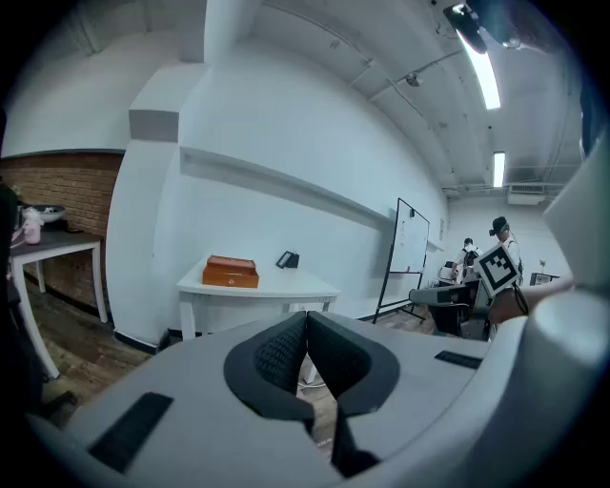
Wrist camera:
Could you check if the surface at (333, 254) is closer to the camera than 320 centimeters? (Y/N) Y
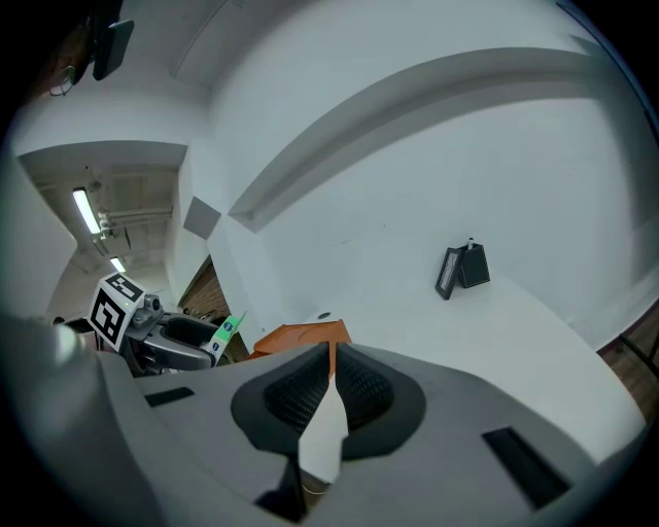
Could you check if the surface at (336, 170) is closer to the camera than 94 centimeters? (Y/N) Y
